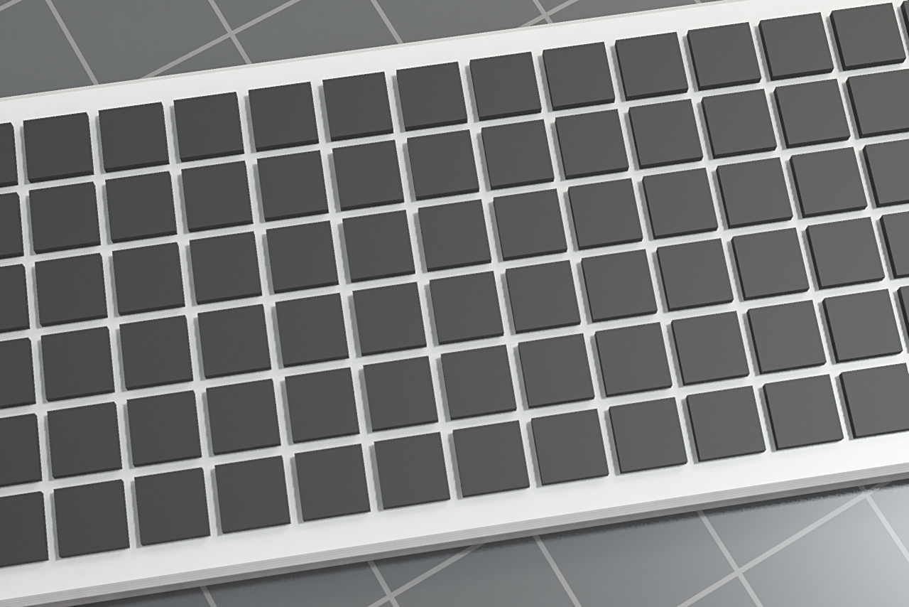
Say the depth of pixel (x=24, y=585). Answer: 38.4 cm or so.
Find the depth of pixel (x=89, y=274). Answer: 40.3 cm or so.
Calculate the distance from pixel (x=194, y=129) to pixel (x=476, y=150). Answer: I'd say 7.1 cm.
Work out how far pixel (x=33, y=251) is from the camera's viewpoint. Answer: Maybe 40.8 cm.
how far away is pixel (x=194, y=129) from the camera in this shot Answer: 41.5 cm, roughly.
Is pixel (x=189, y=529) less than 50 cm from the camera? Yes or no? Answer: Yes.
How much is the distance from pixel (x=189, y=529) to pixel (x=64, y=162)? Answer: ~9.9 cm
Pixel (x=24, y=585) is how far from pixel (x=33, y=251)? Answer: 8.2 cm or so.
